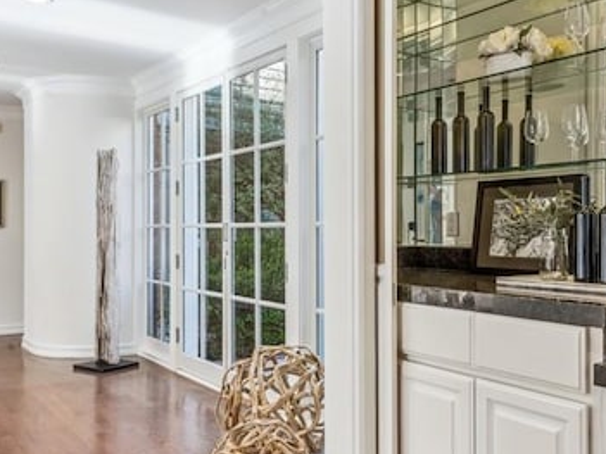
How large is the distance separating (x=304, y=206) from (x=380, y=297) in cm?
189

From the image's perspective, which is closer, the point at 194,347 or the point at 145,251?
the point at 194,347

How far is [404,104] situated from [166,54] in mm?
3065

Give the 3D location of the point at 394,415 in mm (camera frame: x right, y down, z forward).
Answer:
(292, 599, 2189)

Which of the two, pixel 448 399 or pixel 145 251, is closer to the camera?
pixel 448 399

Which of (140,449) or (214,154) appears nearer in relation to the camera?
(140,449)

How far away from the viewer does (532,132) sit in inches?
97.0

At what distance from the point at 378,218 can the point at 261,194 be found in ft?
7.69

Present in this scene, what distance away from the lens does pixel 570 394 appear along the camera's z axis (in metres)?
1.70

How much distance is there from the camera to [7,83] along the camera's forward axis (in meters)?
6.43

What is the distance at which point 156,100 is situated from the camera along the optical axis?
238 inches

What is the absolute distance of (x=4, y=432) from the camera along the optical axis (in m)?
3.91

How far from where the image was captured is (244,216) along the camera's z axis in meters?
4.72

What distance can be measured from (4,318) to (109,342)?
2573 millimetres

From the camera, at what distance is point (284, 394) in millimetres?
3256

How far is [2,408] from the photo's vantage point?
14.6ft

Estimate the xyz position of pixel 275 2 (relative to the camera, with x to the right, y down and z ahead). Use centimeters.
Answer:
(-16, -129, 406)

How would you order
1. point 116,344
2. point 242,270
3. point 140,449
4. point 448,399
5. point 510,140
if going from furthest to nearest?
point 116,344
point 242,270
point 140,449
point 510,140
point 448,399

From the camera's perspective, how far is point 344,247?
7.57ft

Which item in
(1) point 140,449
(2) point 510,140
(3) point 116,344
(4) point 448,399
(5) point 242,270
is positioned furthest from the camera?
(3) point 116,344

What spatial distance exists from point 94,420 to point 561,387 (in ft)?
10.4

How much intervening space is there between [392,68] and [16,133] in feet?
21.5

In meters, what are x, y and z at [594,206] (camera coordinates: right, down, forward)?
(0.89, -0.06, 2.10)
